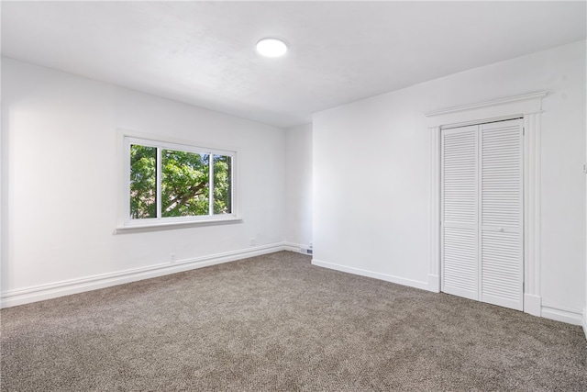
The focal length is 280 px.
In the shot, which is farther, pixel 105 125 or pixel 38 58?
pixel 105 125

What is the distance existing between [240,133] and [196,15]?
297cm

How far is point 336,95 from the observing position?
12.9 feet

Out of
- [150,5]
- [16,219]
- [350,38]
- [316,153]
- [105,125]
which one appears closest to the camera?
[150,5]

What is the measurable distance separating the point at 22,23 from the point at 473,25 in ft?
12.4

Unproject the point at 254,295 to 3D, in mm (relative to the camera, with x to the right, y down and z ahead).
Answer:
(-463, 1176, 3268)

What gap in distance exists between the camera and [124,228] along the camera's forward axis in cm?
366

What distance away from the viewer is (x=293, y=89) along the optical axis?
3.71 metres

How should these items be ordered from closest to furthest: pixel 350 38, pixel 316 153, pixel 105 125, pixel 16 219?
1. pixel 350 38
2. pixel 16 219
3. pixel 105 125
4. pixel 316 153

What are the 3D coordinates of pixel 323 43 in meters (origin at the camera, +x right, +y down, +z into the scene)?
(0.28, -1.43, 2.58)

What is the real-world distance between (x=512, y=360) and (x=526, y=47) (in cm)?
275

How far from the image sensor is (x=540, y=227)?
2.68m

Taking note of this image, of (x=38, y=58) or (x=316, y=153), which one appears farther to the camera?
(x=316, y=153)

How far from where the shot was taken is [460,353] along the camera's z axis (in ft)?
6.77

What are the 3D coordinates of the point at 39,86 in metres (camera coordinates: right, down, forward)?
(-2.84, -1.22, 3.08)

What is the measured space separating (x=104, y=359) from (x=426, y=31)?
144 inches

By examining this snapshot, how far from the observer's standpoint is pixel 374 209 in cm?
392

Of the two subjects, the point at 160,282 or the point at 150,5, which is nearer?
the point at 150,5

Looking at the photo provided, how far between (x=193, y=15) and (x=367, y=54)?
1652mm

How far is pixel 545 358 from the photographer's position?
2.00 m

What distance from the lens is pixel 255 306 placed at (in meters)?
2.95

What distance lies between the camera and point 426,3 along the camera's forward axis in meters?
2.03

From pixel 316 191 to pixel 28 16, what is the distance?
3766mm
